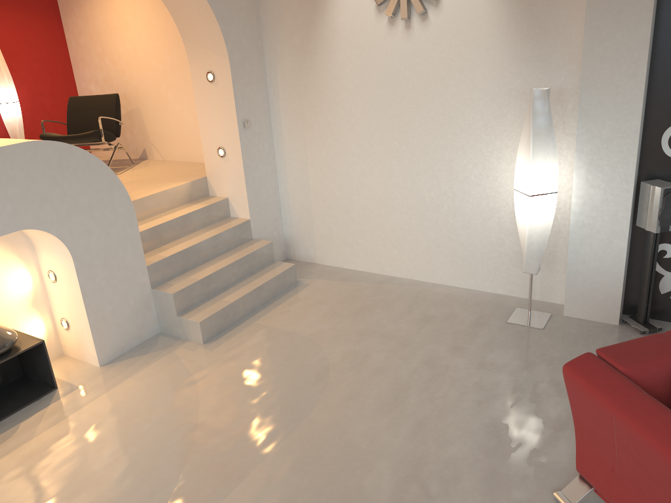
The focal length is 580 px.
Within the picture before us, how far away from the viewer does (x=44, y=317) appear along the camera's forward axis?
447cm

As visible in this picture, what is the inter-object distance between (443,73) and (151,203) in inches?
110

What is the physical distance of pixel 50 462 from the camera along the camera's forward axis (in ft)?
11.3

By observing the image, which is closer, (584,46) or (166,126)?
(584,46)

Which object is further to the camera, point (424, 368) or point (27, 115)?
point (27, 115)

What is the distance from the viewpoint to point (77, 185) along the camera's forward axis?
13.4 feet

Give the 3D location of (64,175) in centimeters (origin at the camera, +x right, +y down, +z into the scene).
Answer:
(-185, -52, 398)

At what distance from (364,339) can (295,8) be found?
3.01m

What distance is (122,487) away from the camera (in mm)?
3187

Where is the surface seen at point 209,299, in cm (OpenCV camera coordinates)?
(-107, 41, 495)

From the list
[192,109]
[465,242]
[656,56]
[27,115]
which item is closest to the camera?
[656,56]

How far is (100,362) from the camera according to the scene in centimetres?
442

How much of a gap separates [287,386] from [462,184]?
2.26 m

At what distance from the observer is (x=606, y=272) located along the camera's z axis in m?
4.35

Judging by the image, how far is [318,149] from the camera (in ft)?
18.4

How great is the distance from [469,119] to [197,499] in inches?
134

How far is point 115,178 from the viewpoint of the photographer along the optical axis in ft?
14.2

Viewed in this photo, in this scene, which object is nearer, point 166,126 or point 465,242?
point 465,242

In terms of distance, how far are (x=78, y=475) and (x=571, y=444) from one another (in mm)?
2784

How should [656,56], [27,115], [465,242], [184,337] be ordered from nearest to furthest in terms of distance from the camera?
[656,56]
[184,337]
[465,242]
[27,115]

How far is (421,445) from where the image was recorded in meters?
3.33

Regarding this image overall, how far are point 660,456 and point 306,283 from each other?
3.74 meters

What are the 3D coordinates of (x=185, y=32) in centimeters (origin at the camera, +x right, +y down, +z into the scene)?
(-136, -198, 526)
